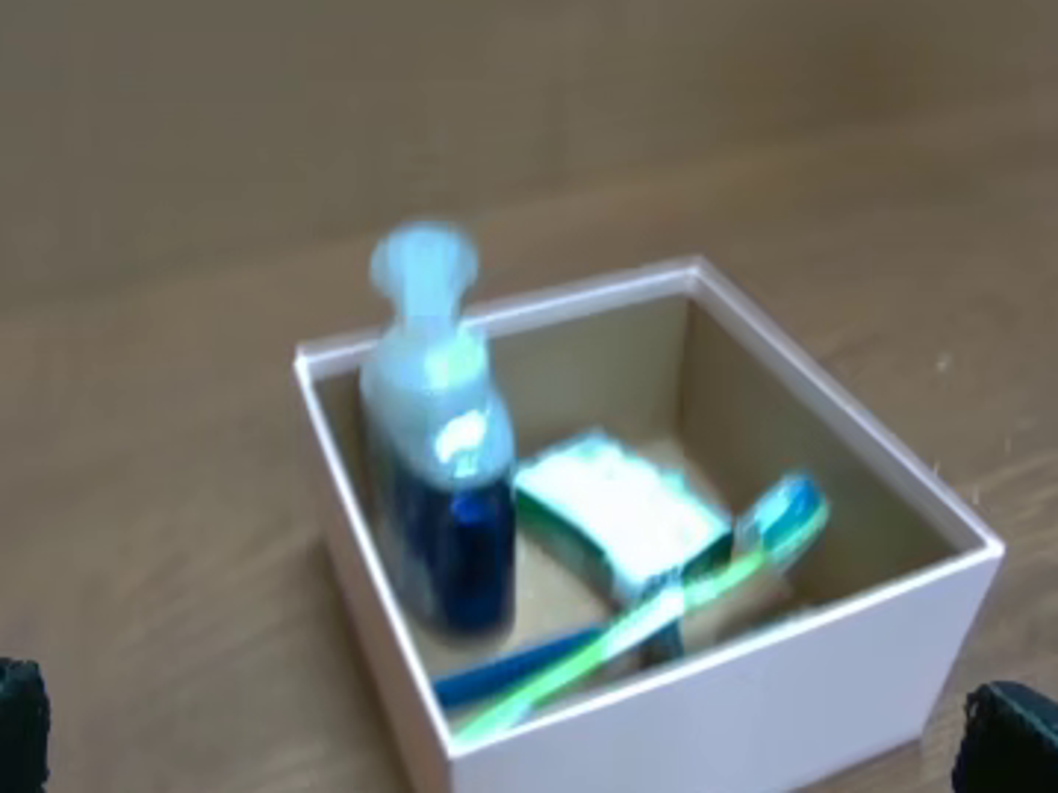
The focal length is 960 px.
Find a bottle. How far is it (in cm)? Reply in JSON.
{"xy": [440, 431], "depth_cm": 33.5}
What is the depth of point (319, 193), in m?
0.643
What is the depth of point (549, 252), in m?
0.633
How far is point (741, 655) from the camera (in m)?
0.267
